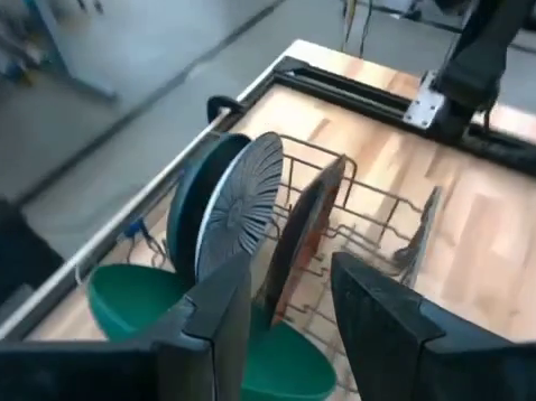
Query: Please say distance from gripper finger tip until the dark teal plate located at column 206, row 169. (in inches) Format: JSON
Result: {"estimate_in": 11.0}
